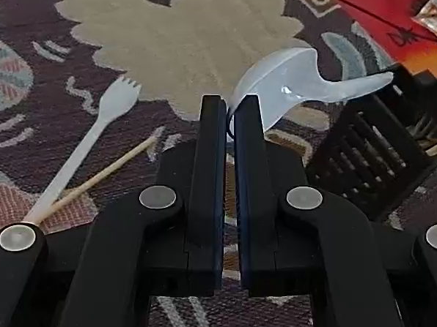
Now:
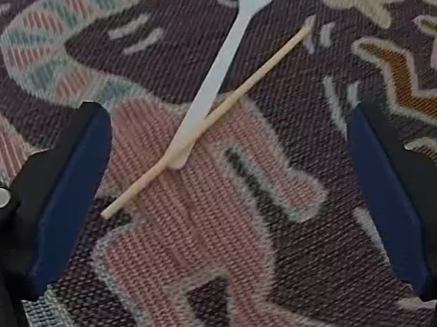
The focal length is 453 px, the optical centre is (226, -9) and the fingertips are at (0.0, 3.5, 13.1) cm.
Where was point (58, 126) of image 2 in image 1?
out of view
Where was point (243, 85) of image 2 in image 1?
[85, 183]
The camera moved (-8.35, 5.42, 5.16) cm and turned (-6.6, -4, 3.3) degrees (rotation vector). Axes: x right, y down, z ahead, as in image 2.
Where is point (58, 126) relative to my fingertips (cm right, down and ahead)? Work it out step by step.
In image 1: out of view, so can't triangulate
Depth ≈ 22.8 cm
Right of the camera ≈ -9.2 cm
Down from the camera ≈ 7.4 cm
Offset = (right, down, depth) - fingertips = (-9.2, 7.4, 22.8) - (0.0, 3.5, 13.1) = (-9.2, 3.9, 9.7) cm
Between the fingers? no
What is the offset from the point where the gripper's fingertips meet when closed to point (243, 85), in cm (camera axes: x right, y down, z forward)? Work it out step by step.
In image 1: (85, 183)
Lens distortion: too large to triangulate
Depth ≈ 25.7 cm
Right of the camera = (x - centre x) × depth / focal length = (243 - 226) × 25.7 / 453 = 1.0 cm
Down from the camera = (y - centre y) × depth / focal length = (85 - (-9)) × 25.7 / 453 = 5.3 cm
Offset = (right, down, depth) - fingertips = (1.0, 5.3, 25.7) - (0.0, 3.5, 13.1) = (1.0, 1.8, 12.6) cm
Between the fingers? no
